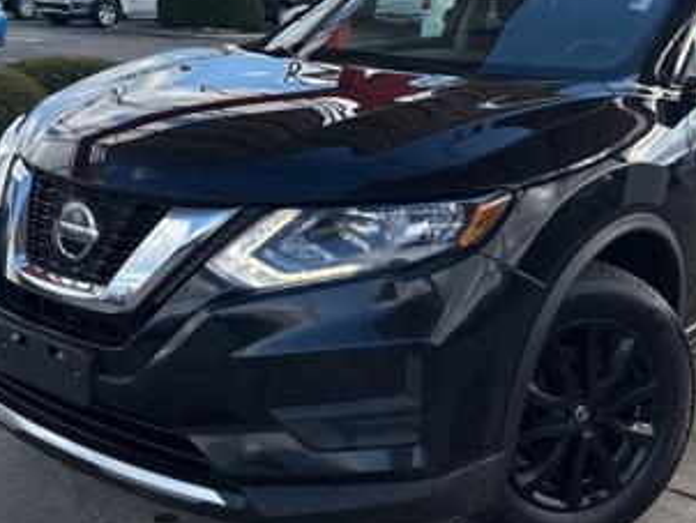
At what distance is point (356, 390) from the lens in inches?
93.8

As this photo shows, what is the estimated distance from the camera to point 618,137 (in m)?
2.87

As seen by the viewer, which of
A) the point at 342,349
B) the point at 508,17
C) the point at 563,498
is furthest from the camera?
the point at 508,17

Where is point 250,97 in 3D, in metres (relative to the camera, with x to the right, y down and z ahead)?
(-0.28, -0.47, 3.00)

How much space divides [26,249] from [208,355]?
682mm

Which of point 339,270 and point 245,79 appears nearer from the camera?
point 339,270

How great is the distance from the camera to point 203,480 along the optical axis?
96.5 inches

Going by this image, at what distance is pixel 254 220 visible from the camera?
2404 millimetres

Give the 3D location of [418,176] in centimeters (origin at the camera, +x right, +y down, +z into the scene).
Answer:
(16, -20, 242)

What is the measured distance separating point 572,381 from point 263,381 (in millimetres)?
929

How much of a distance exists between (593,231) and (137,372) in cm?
119

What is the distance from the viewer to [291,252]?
7.86 feet

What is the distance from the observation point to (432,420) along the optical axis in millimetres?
2424

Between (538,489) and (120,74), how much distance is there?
186 cm

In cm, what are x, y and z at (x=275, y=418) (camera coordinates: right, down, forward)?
(-15, 34, 238)

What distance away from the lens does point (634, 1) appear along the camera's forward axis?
11.2 ft

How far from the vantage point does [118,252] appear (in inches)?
99.8

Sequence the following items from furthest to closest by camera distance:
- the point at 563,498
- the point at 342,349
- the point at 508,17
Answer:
1. the point at 508,17
2. the point at 563,498
3. the point at 342,349

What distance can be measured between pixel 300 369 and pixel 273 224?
1.07 feet

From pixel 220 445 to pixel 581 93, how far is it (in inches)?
57.0

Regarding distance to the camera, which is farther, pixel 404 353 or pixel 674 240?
pixel 674 240

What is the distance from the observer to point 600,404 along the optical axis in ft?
9.59

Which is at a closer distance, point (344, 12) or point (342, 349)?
point (342, 349)
